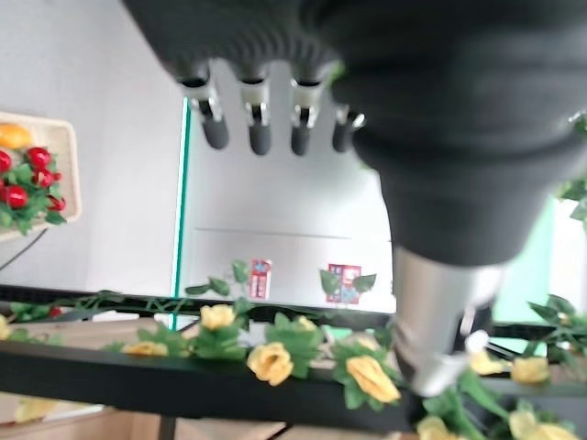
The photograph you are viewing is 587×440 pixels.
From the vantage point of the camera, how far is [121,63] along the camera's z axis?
1.13 metres

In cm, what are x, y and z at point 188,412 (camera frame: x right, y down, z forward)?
(-6.4, 10.0, 16.5)

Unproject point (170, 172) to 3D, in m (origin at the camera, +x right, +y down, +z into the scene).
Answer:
(-0.694, -0.340, 1.531)

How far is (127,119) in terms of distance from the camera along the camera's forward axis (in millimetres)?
1197

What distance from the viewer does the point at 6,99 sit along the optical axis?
0.73m

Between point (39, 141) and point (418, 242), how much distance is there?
1.09 m

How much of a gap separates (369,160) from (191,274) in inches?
66.45

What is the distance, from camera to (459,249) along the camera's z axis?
0.07m

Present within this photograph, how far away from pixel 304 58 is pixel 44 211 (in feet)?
3.12

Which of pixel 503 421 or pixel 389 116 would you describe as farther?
pixel 503 421

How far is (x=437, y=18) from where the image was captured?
45 mm

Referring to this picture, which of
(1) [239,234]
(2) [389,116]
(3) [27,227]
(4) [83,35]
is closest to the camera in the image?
(2) [389,116]

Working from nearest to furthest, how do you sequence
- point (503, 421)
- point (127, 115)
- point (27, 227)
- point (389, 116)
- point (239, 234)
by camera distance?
point (389, 116) < point (503, 421) < point (27, 227) < point (127, 115) < point (239, 234)

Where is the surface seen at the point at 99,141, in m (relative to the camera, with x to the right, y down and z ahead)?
(-0.740, -0.351, 1.059)

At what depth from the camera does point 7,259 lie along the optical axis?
2.524 ft

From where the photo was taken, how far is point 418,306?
89 millimetres

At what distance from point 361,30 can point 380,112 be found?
15mm

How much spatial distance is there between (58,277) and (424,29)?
1.21 m

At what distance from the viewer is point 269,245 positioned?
158.1 centimetres

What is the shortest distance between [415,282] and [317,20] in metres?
0.07

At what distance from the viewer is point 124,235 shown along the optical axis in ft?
4.01

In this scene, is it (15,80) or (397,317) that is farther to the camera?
(15,80)
